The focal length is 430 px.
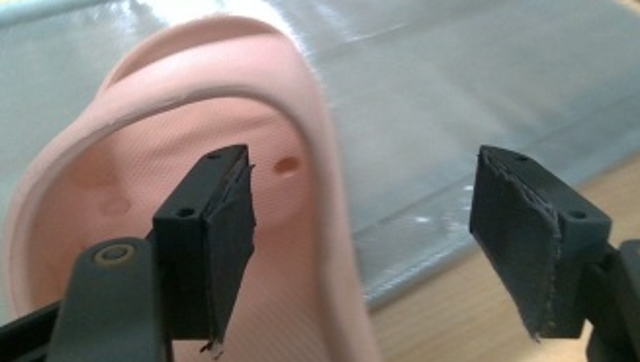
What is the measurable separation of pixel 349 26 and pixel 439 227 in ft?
0.484

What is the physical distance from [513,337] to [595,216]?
9.5 cm

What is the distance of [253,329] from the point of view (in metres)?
0.152

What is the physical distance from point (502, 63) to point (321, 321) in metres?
0.182

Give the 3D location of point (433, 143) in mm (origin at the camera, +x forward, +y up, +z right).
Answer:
(206, 18, 56)

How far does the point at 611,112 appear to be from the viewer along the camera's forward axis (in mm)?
218

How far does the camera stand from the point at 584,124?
0.213 m

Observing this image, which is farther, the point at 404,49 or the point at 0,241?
the point at 404,49

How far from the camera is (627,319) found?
0.207ft

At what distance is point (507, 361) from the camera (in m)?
0.147

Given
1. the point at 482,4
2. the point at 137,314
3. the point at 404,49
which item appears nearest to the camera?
the point at 137,314

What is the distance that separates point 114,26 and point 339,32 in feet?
0.449

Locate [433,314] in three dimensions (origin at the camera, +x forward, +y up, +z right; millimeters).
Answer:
(158, -50, 43)

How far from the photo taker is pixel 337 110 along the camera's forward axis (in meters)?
0.220

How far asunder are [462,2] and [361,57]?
9.2cm

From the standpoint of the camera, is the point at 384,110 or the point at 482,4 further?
the point at 482,4

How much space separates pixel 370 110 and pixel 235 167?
13.3cm

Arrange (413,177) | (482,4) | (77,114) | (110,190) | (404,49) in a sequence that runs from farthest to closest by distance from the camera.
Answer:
1. (482,4)
2. (404,49)
3. (77,114)
4. (413,177)
5. (110,190)

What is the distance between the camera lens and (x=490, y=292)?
0.534 ft

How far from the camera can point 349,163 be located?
7.85 inches

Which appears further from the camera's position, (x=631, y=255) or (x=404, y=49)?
(x=404, y=49)

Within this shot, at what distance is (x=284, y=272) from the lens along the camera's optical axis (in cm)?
16.6

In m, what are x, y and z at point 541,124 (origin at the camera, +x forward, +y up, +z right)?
(0.214, 0.029, 0.114)
